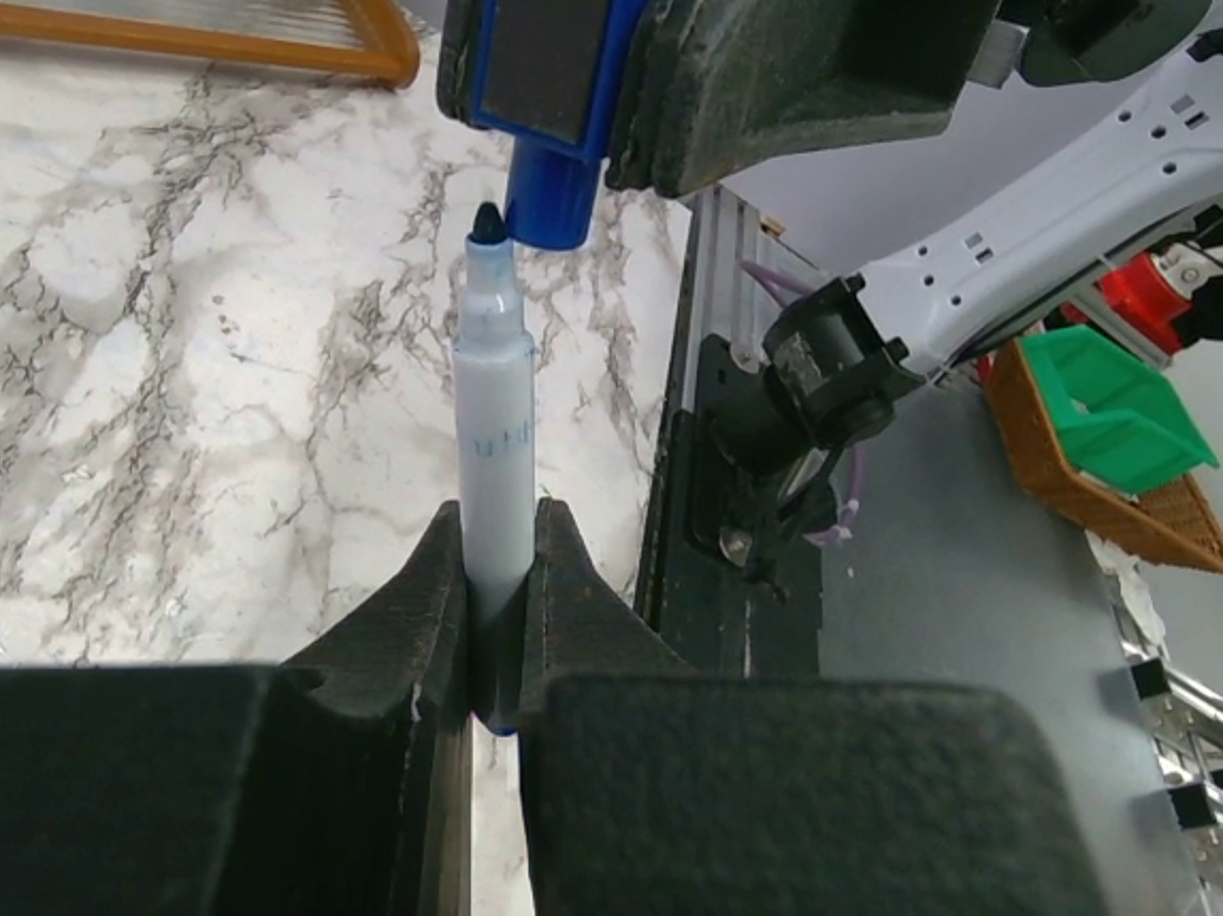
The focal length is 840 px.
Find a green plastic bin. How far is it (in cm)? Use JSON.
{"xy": [1117, 395], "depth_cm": 88.3}
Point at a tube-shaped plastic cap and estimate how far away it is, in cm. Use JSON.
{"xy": [552, 192], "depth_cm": 7.9}
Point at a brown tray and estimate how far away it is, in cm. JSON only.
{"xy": [1117, 501], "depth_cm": 77.9}
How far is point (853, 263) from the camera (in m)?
0.821
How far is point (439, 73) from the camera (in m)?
0.077
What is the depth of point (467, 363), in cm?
8.9
